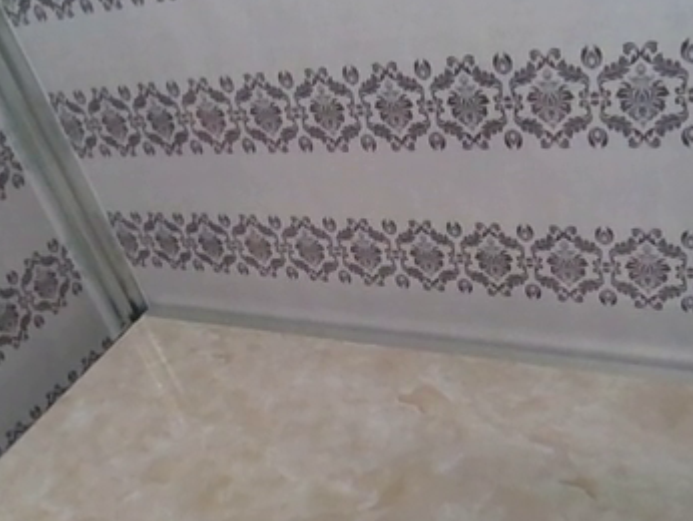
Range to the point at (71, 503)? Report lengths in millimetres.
632 millimetres
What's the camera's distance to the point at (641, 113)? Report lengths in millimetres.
524 millimetres
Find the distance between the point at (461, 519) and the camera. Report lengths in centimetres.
51.7 centimetres
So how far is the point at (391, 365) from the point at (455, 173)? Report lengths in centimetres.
17.4 centimetres
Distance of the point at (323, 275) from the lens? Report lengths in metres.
0.750 metres
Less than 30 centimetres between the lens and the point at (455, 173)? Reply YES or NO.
NO
